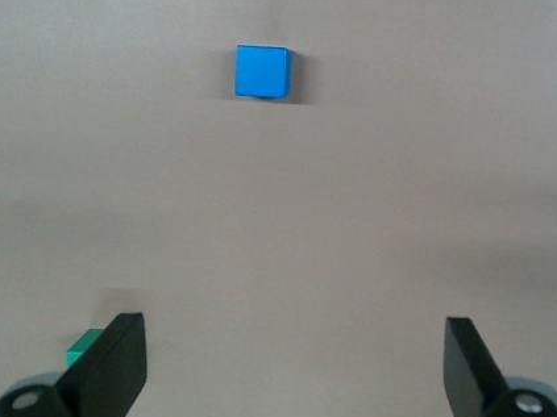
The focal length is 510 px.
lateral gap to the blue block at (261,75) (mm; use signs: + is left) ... 56
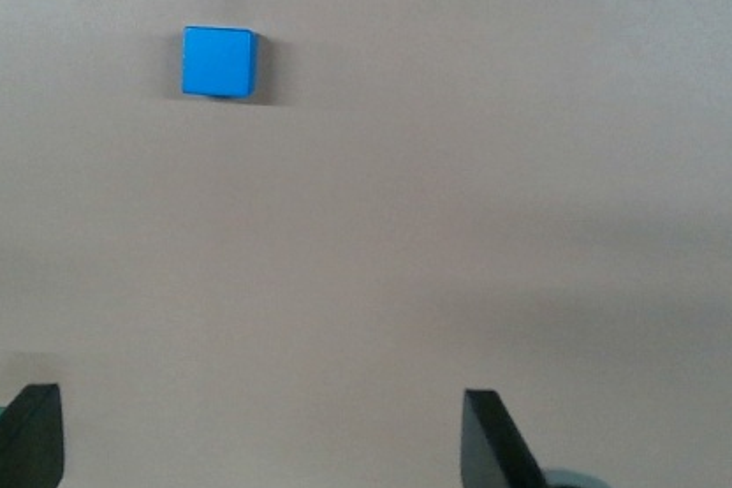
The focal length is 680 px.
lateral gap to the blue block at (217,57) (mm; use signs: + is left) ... 56
